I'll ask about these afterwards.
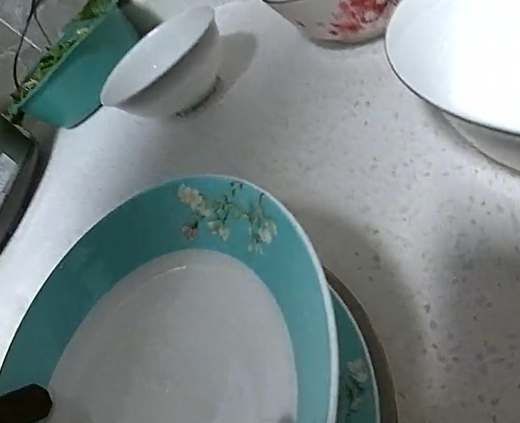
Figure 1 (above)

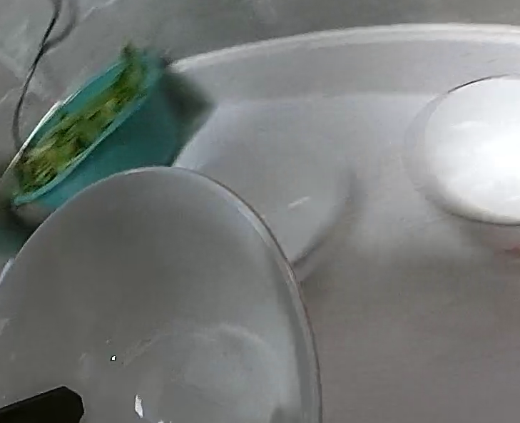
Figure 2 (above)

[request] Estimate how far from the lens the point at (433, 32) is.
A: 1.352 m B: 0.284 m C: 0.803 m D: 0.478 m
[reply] B
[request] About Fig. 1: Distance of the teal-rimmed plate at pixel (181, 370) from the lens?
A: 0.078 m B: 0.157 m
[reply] B
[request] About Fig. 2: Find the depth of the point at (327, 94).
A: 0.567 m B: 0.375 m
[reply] B
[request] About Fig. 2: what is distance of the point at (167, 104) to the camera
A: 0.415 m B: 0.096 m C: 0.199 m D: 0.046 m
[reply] A
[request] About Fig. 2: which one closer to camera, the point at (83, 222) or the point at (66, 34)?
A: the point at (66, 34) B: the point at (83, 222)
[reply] B
